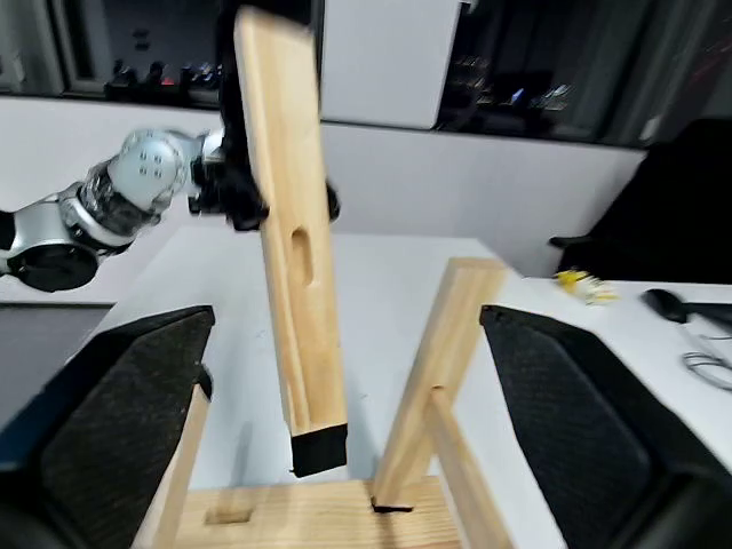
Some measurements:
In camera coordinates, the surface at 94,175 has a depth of 0.328 meters.
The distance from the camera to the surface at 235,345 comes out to 0.502 meters.
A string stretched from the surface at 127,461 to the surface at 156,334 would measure 0.025 meters.
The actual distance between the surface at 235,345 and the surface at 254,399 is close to 0.110 meters.
